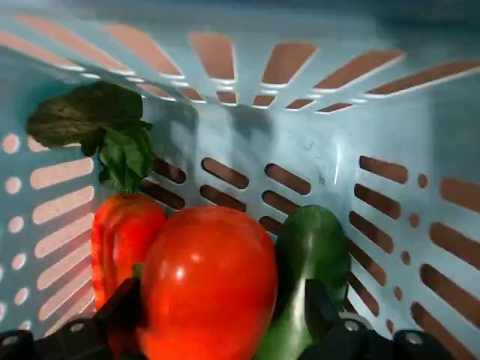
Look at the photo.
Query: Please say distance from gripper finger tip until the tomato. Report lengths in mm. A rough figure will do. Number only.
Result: 32
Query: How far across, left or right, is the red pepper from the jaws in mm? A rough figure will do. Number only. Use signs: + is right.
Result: -56
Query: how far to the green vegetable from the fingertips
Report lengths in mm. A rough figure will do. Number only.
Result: 51
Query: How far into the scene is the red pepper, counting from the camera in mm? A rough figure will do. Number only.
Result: 153
